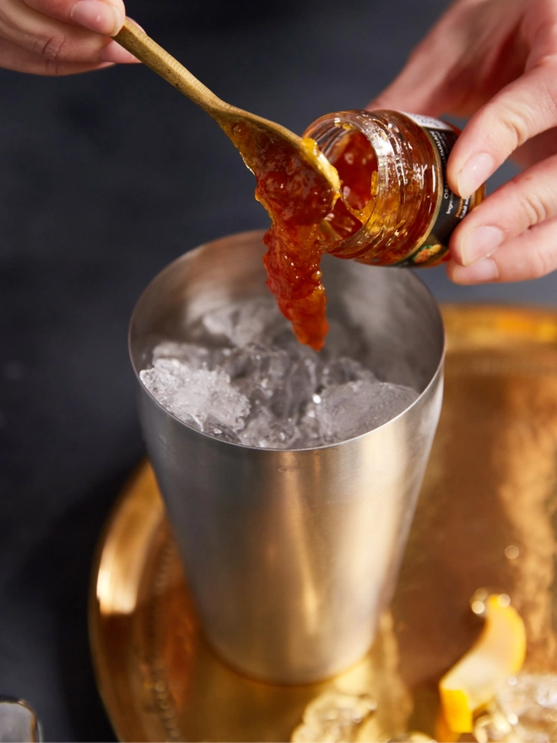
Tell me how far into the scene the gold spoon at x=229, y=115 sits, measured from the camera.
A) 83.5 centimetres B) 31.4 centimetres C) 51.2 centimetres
B
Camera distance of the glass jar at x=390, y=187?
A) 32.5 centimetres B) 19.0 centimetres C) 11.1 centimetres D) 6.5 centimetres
A
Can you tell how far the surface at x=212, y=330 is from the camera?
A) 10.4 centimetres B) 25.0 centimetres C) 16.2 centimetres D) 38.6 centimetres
D
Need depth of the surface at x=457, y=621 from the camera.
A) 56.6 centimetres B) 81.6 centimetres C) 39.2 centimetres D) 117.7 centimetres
C
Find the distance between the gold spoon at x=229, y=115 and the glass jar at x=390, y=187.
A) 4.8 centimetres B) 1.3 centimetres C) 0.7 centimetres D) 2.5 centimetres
A
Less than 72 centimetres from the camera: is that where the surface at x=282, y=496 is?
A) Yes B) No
A
